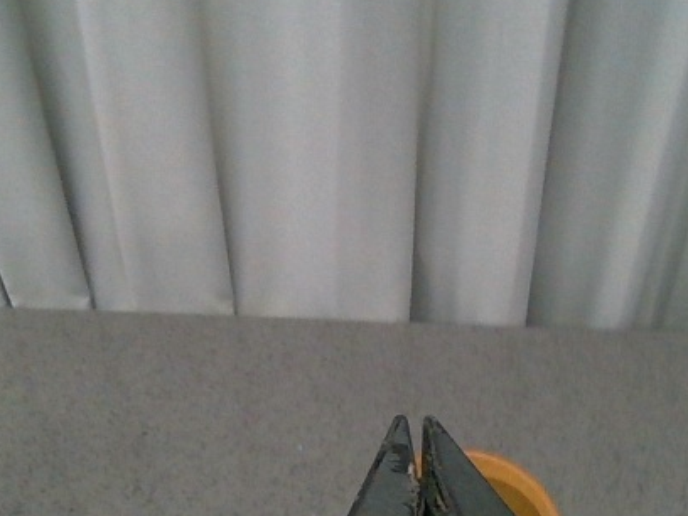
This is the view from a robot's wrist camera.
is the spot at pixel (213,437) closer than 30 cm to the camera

No.

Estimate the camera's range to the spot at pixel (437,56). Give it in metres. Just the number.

0.555

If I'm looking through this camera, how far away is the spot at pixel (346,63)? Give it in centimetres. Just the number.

51.5

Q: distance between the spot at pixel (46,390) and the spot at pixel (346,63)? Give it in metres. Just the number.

0.362

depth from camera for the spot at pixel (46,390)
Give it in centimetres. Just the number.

55.4

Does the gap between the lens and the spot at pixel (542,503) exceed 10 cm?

Yes.

